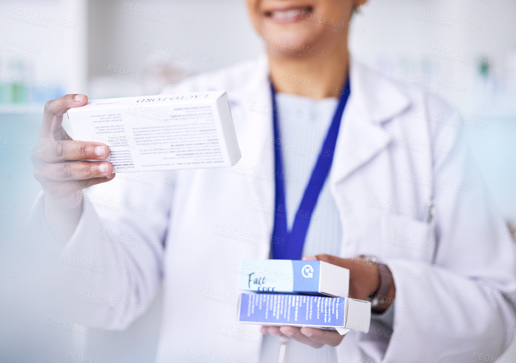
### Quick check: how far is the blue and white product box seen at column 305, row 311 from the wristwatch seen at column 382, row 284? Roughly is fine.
About 159 mm

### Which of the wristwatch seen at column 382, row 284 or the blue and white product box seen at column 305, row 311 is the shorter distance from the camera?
The blue and white product box

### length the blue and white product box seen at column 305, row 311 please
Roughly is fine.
About 138 mm

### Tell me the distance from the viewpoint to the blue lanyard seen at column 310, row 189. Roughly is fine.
About 794 mm

